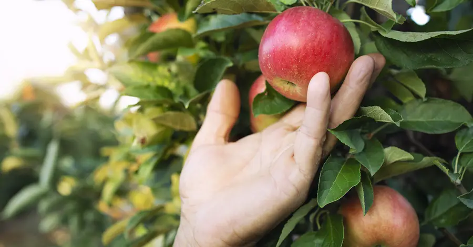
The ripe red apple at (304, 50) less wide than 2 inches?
No.
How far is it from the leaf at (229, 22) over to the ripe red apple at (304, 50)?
Close to 3.9 inches.
